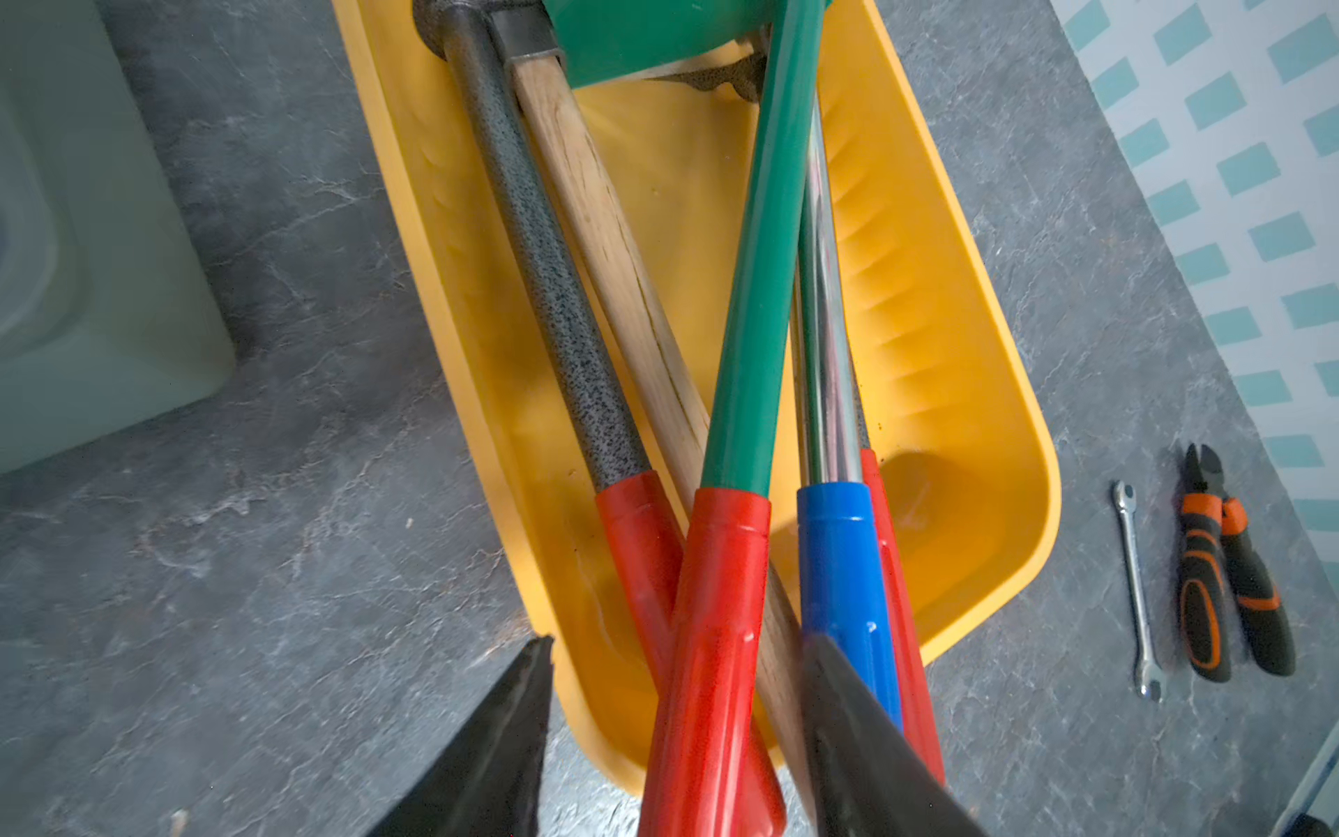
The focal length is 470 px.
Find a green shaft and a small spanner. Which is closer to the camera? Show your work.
Green shaft: pixel (741, 437), depth ≈ 14.4 cm
Small spanner: pixel (1151, 675), depth ≈ 31.8 cm
Compare the depths: 14.4 < 31.8
Closer: green shaft
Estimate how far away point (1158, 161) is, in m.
0.442
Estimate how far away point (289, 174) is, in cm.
21.8
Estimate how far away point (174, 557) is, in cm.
18.4
